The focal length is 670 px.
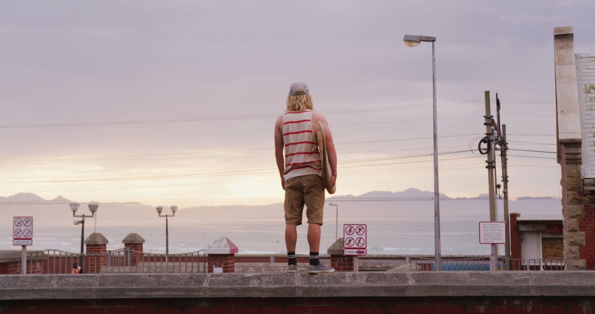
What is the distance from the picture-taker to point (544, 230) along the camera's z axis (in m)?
37.3

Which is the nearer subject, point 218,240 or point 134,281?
point 134,281

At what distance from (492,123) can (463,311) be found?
24.8 m

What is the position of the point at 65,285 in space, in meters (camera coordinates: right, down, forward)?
(-2.31, 1.28, 6.70)

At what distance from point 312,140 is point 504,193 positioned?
2988 cm

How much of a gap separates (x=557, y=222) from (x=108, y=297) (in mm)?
34040

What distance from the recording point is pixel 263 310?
21.8ft

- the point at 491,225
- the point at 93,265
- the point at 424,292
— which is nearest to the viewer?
the point at 424,292

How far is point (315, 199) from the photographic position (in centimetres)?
718

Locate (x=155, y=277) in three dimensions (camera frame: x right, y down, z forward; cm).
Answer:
(-141, 120, 669)

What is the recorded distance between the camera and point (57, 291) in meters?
6.62

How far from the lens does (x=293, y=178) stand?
7203 mm

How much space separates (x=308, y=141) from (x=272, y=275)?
1469 millimetres

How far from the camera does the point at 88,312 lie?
263 inches

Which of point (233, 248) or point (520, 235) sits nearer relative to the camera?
point (233, 248)

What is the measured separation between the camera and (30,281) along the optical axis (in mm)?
6746

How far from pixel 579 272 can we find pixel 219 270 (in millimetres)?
13146

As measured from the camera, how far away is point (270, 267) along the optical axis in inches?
1137

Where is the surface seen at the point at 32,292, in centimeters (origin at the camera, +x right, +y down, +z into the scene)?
(-261, 134, 662)

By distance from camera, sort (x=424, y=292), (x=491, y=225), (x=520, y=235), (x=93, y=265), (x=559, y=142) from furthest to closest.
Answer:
(x=520, y=235)
(x=93, y=265)
(x=559, y=142)
(x=491, y=225)
(x=424, y=292)

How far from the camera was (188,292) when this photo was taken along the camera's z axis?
21.5 feet

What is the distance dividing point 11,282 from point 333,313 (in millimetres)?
3218
